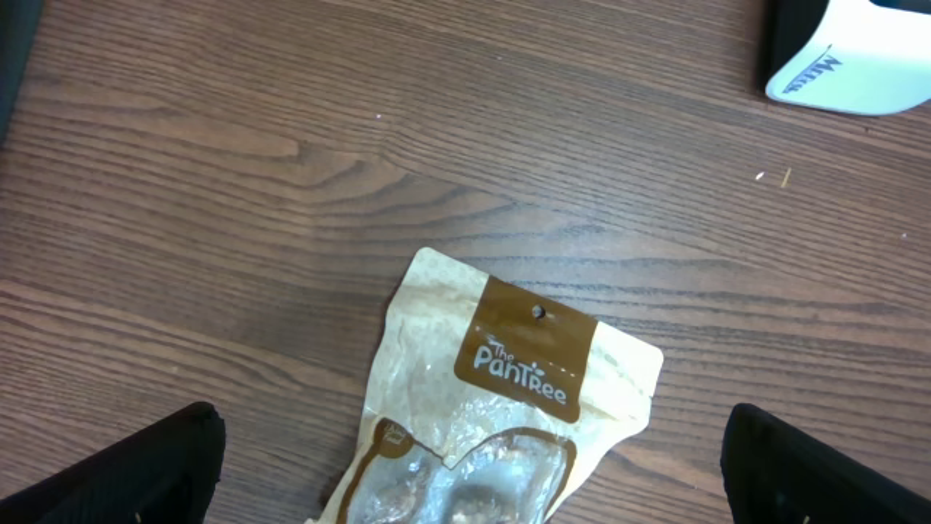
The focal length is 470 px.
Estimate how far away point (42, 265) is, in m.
0.275
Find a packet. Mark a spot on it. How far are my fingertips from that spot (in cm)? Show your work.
Where the fingertips would meet: pixel (462, 431), depth ≈ 9.5 cm
Packet: pixel (512, 384), depth ≈ 26.7 cm
Ahead = object depth - fingertip depth = 26.7 - 9.5 = 17.2 cm
Right of the fingertips ≈ 2.6 cm
Down from the fingertips ≈ 3.5 cm
Straight-line distance = sqrt(ahead^2 + right^2 + down^2) = sqrt(17.2^2 + 2.6^2 + 3.5^2) = 17.7 cm
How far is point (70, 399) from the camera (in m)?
0.270
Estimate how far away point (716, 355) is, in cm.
28.3
